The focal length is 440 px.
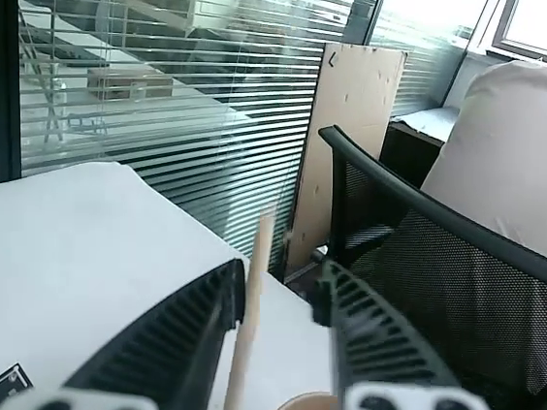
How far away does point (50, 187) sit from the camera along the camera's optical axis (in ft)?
2.20

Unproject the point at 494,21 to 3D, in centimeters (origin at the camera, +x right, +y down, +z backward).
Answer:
(104.5, -87.0, -212.2)

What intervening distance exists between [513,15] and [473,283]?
199.3 cm

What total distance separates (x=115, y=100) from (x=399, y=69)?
987 mm

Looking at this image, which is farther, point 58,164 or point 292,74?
point 292,74

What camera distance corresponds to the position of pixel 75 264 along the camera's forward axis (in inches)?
21.26

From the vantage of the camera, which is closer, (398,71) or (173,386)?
(173,386)

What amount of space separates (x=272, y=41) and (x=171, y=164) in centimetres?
39.9

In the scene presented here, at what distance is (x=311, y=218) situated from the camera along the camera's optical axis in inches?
51.54

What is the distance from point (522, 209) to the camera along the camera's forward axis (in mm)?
725

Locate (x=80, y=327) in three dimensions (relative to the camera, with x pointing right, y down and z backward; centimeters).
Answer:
(-20.4, 13.0, -46.2)

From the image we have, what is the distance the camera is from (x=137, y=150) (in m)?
0.91

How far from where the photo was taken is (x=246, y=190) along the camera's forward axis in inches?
48.29

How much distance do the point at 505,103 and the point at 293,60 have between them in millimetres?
561

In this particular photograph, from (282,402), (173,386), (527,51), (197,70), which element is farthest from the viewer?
(527,51)

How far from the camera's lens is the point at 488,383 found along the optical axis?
69.5cm

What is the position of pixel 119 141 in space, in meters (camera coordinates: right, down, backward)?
(-0.309, -0.127, -0.870)

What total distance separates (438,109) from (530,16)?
653 mm

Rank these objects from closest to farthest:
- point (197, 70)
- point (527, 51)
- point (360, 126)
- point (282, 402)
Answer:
point (282, 402) → point (197, 70) → point (360, 126) → point (527, 51)

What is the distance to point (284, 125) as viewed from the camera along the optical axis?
1245mm

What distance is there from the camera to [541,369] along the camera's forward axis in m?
0.63

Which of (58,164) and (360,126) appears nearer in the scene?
(58,164)

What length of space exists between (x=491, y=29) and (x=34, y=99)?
6.978ft
